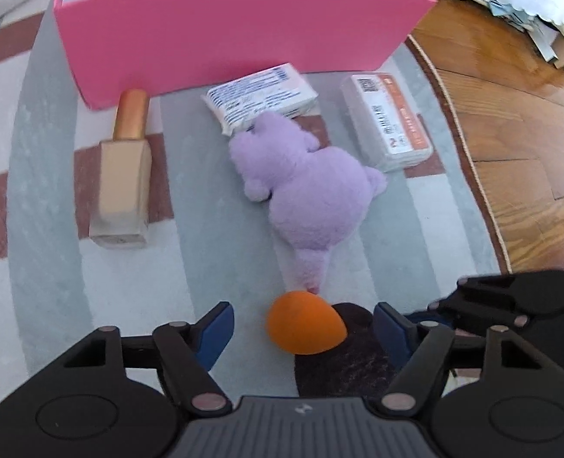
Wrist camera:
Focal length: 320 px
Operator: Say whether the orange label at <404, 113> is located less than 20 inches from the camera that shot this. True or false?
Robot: True.
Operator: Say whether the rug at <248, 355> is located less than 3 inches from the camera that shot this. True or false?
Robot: False.
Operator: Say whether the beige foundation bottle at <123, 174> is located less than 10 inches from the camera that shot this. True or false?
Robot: True.
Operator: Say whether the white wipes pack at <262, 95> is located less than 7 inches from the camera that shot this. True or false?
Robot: False.
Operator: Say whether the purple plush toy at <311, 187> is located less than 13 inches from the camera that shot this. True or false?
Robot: True.
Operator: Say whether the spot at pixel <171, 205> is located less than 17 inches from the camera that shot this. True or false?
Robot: True.
